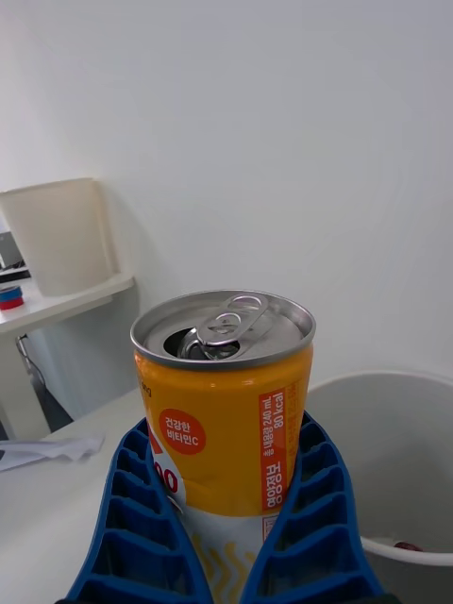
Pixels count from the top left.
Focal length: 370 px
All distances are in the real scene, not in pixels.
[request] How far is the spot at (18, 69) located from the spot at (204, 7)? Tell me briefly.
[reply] They're about 0.772 m apart.
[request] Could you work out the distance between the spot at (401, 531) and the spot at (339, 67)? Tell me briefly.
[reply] About 0.510 m.
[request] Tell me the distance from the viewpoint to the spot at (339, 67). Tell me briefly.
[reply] Estimated at 0.350 m.
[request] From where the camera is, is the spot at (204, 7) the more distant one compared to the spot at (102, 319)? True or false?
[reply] false
